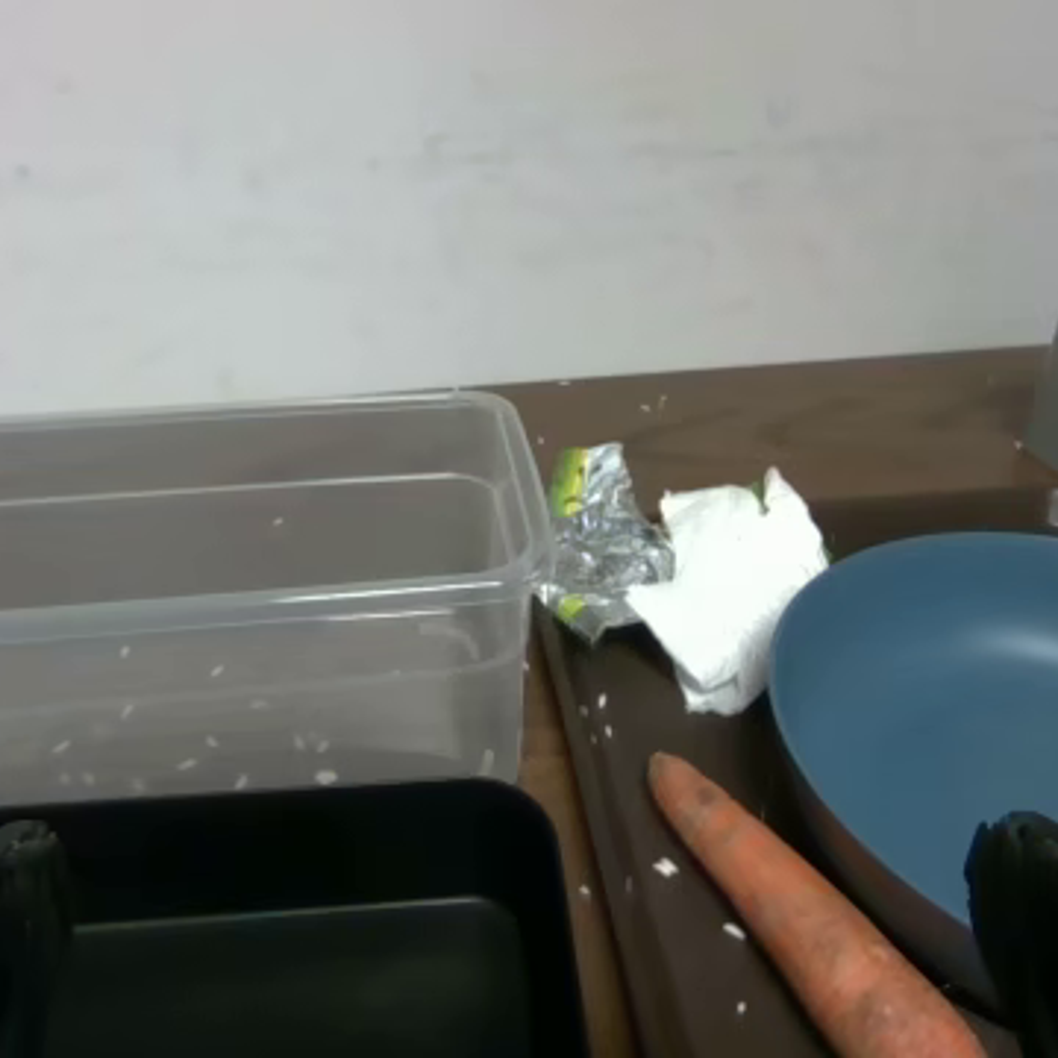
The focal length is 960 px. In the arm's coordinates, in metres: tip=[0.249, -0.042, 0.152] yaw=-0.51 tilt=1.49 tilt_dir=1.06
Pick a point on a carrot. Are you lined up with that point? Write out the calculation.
Carrot: at (797, 912)
Spot straight below the gripper: below the image
Error right in the image ≈ 0.075 m
Error up in the image ≈ 0.098 m
Image right, in the arm's axes = (cos(yaw), sin(yaw)) = (cos(-0.51), sin(-0.51)) = (0.873, -0.488)
Image up, in the arm's axes = (-sin(yaw), cos(yaw)) = (0.488, 0.873)
Move = error right · image right + error up · image up = 0.075 · (0.873, -0.488) + 0.098 · (0.488, 0.873) = (0.113, 0.049) m
Target = tip + move = (0.249, -0.042) + (0.113, 0.049) = (0.362, 0.007) m
Length of the move = √(0.113² + 0.049²) = 0.123 m
Lined up (within 0.02 m)? 0.123 ≥ 0.02, so no
